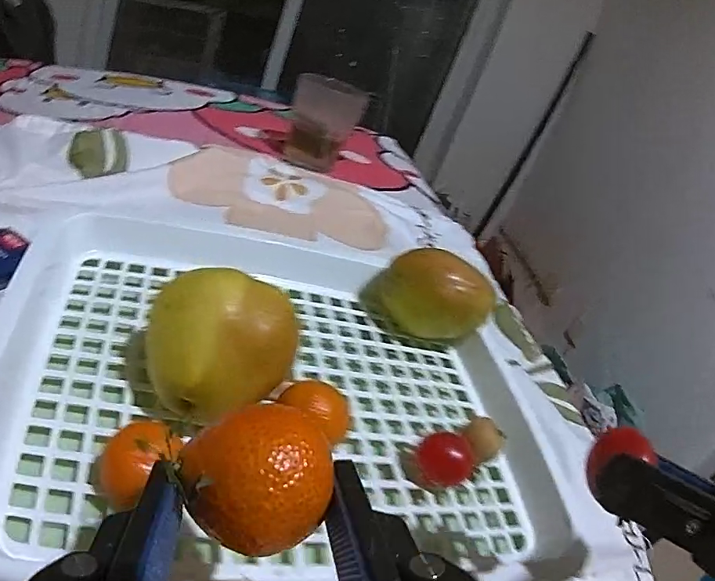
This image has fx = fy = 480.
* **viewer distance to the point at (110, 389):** 0.205 meters
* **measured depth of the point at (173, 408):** 0.193 meters
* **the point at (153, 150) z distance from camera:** 0.414 meters
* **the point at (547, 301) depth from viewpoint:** 1.876 meters
